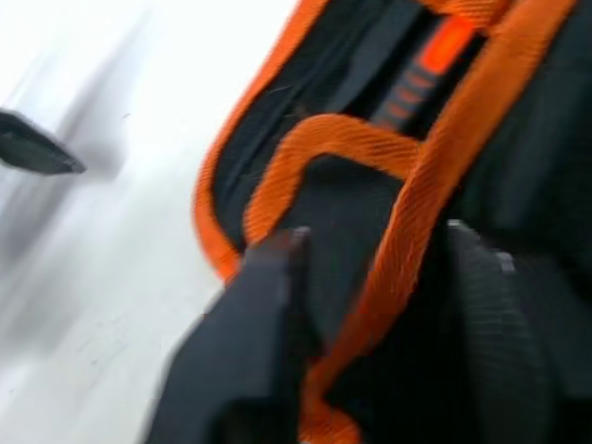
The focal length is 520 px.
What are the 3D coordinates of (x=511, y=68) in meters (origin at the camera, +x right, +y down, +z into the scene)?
(0.042, -0.030, 0.097)

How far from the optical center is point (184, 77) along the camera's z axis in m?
0.212

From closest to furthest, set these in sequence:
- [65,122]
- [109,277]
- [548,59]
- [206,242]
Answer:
[548,59], [206,242], [109,277], [65,122]

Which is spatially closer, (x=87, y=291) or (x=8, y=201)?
(x=87, y=291)

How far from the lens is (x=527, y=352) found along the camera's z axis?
0.061 m

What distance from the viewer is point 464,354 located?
0.083 metres

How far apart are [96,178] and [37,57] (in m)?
0.153

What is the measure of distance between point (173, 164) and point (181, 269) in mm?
44

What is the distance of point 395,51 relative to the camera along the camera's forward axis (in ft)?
0.399

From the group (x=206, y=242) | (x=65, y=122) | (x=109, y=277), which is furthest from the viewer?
(x=65, y=122)

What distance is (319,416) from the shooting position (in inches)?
3.64

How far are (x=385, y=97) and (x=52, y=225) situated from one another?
0.179m

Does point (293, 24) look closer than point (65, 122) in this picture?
Yes

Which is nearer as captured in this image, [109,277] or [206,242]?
[206,242]

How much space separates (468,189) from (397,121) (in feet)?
0.084

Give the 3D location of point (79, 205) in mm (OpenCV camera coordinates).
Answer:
(-93, -7, 230)

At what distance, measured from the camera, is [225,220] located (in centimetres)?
14.5

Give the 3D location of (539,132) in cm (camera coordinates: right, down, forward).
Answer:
(4.4, -1.6, 9.0)

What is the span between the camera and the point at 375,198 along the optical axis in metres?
0.111

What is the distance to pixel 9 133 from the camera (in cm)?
22.9

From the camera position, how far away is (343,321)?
10.0cm
